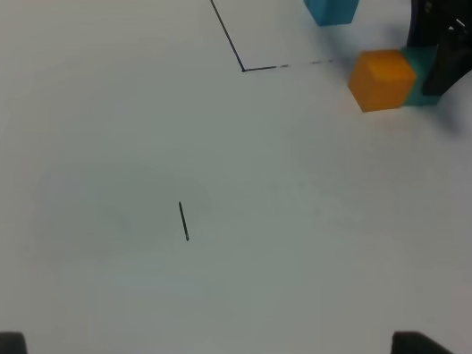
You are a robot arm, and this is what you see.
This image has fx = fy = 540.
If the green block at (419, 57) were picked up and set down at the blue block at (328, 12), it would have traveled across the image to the left.
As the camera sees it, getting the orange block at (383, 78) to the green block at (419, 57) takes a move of 38mm to the right, 22mm up and 13mm forward.
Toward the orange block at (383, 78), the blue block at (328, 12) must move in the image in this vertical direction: down.
